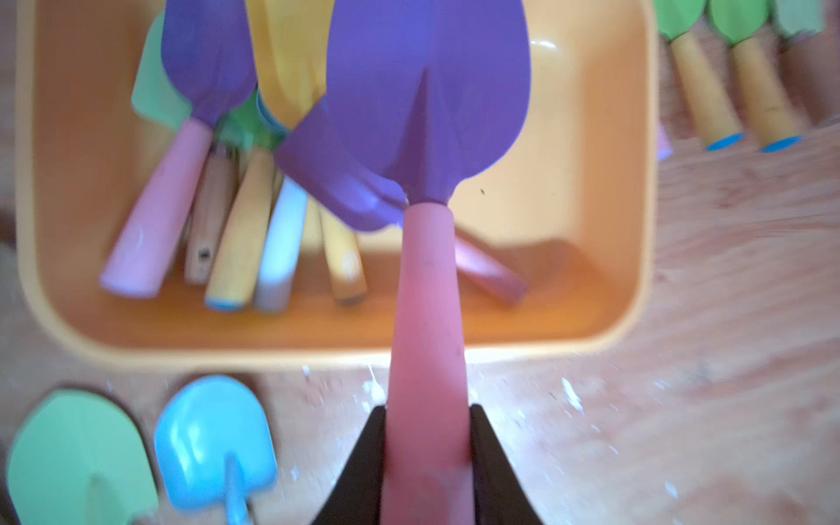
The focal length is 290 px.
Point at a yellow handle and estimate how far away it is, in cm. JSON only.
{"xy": [234, 272], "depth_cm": 17.8}
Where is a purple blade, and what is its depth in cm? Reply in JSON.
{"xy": [205, 44], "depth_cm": 18.7}
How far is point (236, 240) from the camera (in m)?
0.182
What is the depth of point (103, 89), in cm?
17.6
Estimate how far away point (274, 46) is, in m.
0.188
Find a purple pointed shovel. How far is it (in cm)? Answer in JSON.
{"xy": [430, 62], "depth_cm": 11.5}
